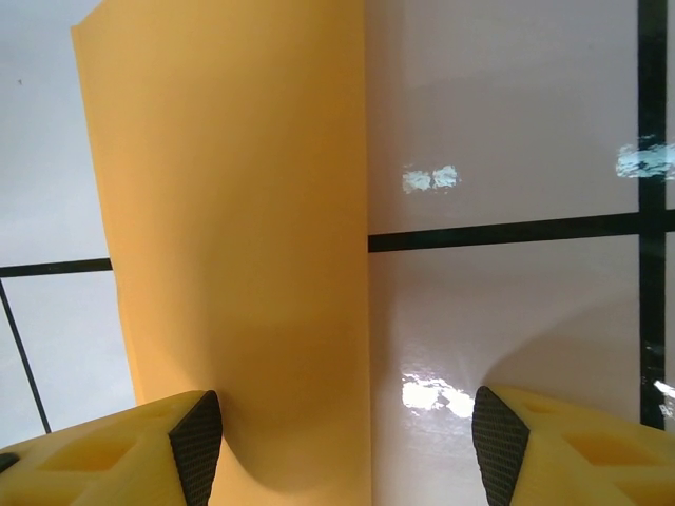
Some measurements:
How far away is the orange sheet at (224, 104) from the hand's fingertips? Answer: Approximately 73 mm.
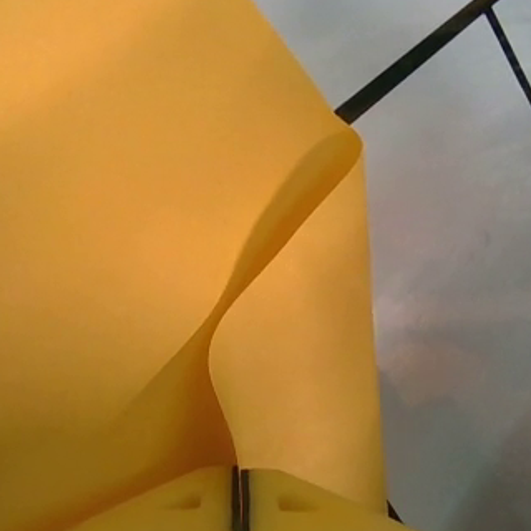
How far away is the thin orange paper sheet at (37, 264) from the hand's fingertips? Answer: Approximately 44 mm.
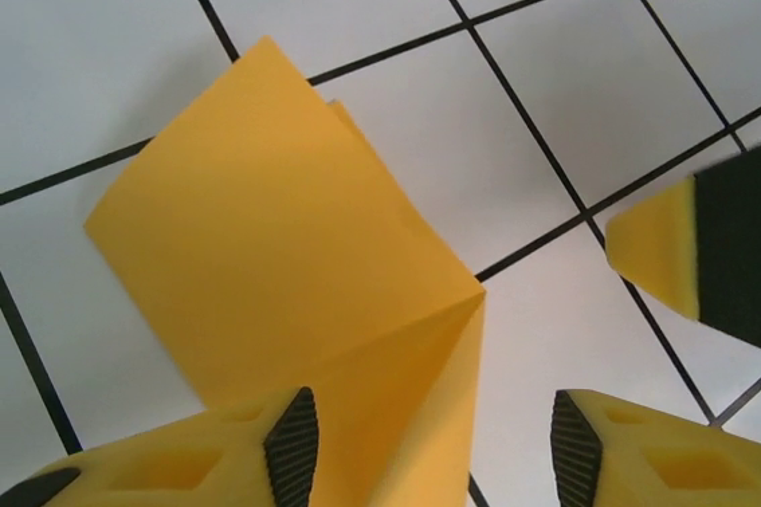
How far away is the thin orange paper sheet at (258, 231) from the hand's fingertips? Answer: Approximately 106 mm.
